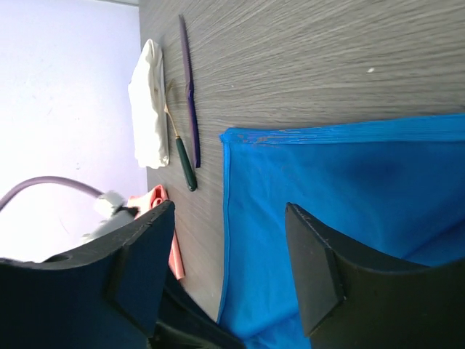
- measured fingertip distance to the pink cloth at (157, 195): 43.9 centimeters.
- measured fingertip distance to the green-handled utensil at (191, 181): 24.6 centimeters.
